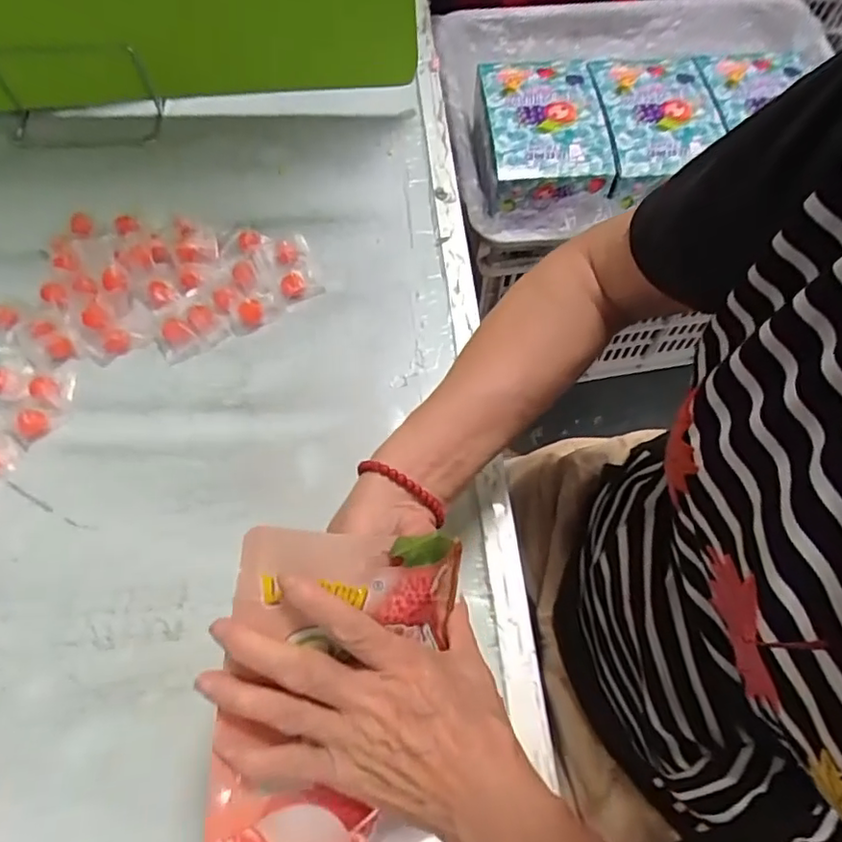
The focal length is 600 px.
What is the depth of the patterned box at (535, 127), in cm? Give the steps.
Edge pixels: (538, 62), (538, 207)
Physical span ≈ 19.9 cm
Span in the image = 207 - 62 = 145 px
Distance from the camera = focal length · physical span / span in the image = 600 · 19.9 / 145 = 82.3 cm
